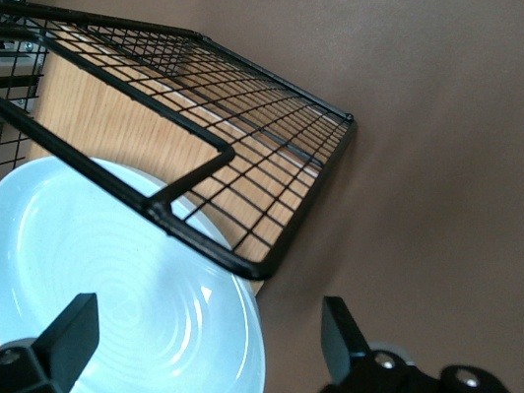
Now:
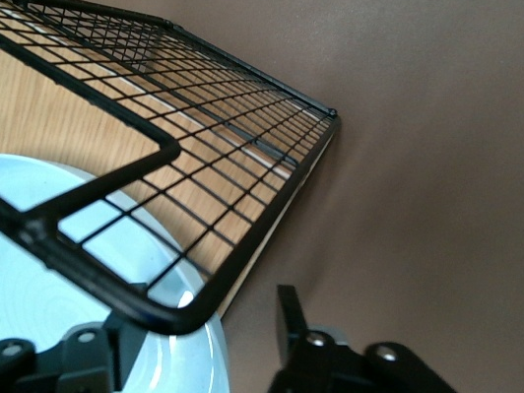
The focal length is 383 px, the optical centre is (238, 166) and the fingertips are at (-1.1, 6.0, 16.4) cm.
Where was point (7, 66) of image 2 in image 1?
[73, 80]
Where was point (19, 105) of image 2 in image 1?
[82, 114]
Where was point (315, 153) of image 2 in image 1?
[337, 155]
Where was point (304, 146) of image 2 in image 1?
[327, 149]
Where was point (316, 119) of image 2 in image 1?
[335, 124]
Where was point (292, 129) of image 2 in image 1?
[315, 134]
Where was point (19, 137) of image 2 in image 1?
[80, 140]
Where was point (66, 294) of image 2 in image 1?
[117, 277]
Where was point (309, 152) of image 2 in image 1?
[332, 154]
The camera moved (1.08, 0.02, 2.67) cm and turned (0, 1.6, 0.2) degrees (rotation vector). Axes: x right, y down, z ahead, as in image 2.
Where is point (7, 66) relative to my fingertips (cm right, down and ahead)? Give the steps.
Match in image 1: (73, 80)
Lens distortion: small
Corrected for the turn = (73, 80) rotated by (0, -1.6, -0.2) degrees = (60, 80)
Shift in x = 60 - 7 = 53 px
Pixels from centre = 60 - 238 = -178 px
Depth = (focal length · move right - pixels from centre · move ahead) / shift = (383 · 1.08 - (-178) · 2.67) / 53 = (413.64 - (-475.26)) / 53 = 888.9 / 53 = 16.8 cm
Right of the camera ≈ -10.3 cm
Down from the camera ≈ -4.4 cm
Offset = (right, down, depth) - fingertips = (-10.3, -4.4, 16.8) - (-1.1, 6.0, 16.4) = (-9.2, -10.4, 0.4) cm
Between the fingers? no
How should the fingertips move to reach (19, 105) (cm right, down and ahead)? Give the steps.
Match in image 1: (82, 114)
Lens distortion: small
Corrected for the turn = (82, 114) rotated by (0, -1.6, -0.2) degrees = (69, 114)
Shift in x = 69 - 19 = 50 px
Pixels from centre = 69 - 238 = -169 px
Depth = (focal length · move right - pixels from centre · move ahead) / shift = (383 · 1.08 - (-169) · 2.67) / 50 = (413.64 - (-451.23)) / 50 = 864.87 / 50 = 17.3 cm
Right of the camera = (x - centre x) · depth / focal length = (19 - 238) · 17.3 / 383 = -9.9 cm
Down from the camera = (y - centre y) · depth / focal length = (105 - 166) · 17.3 / 383 = -2.8 cm
Offset = (right, down, depth) - fingertips = (-9.9, -2.8, 17.3) - (-1.1, 6.0, 16.4) = (-8.8, -8.8, 0.9) cm
Between the fingers? no
